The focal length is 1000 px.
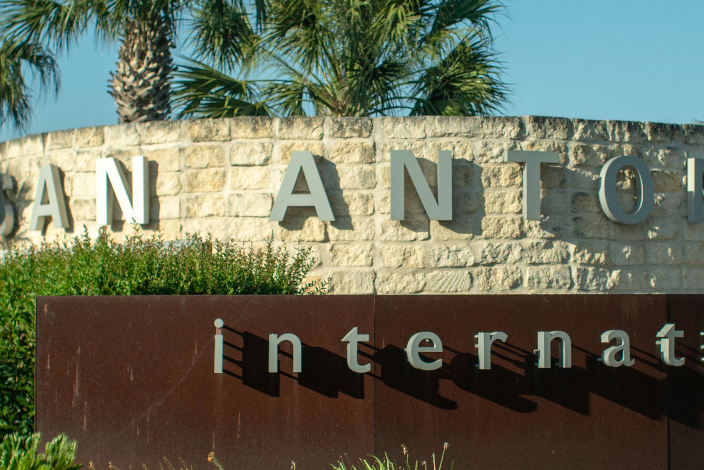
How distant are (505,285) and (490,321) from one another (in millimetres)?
1902

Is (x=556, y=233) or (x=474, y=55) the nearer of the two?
(x=556, y=233)

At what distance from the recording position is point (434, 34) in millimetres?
15181

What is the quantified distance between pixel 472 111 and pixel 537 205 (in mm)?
5266

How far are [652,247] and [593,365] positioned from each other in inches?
102

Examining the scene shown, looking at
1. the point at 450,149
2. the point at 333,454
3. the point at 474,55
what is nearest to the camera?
the point at 333,454

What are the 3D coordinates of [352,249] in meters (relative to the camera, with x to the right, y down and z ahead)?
(0.01, 0.14, 9.70)

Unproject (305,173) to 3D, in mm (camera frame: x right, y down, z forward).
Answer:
(-449, -602, 9782)

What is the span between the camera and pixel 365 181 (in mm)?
9747

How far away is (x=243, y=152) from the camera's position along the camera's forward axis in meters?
10.1

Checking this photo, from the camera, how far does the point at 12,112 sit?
18.1m

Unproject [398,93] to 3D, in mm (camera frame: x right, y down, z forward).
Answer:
(720, -2169, 15208)

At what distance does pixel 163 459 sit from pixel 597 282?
4565mm

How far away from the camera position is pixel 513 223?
9663 mm

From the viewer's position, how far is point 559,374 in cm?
785

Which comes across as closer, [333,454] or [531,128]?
[333,454]

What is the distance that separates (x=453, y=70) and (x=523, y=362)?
779 cm

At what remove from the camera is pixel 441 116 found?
999 cm

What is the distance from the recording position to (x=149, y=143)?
34.8 ft

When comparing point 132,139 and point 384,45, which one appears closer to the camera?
point 132,139

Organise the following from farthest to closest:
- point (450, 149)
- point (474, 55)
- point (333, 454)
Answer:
point (474, 55) > point (450, 149) > point (333, 454)

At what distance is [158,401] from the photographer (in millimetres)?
7737

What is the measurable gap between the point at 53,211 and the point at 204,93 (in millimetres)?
4128
